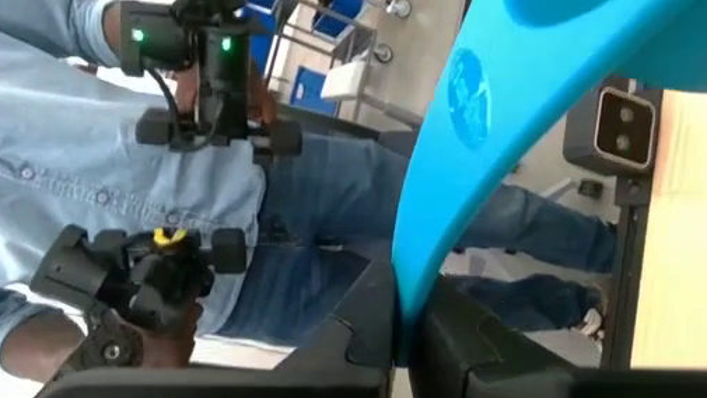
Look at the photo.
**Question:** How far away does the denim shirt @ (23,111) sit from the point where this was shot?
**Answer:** About 21.1 in.

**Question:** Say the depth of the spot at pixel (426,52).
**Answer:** Somewhere near 104.9 in.

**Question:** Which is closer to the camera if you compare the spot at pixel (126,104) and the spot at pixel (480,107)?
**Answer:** The spot at pixel (480,107), I think.

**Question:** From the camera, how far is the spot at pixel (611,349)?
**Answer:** The spot at pixel (611,349) sits about 11.3 in away.

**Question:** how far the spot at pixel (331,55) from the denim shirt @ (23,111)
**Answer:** approx 123.1 in

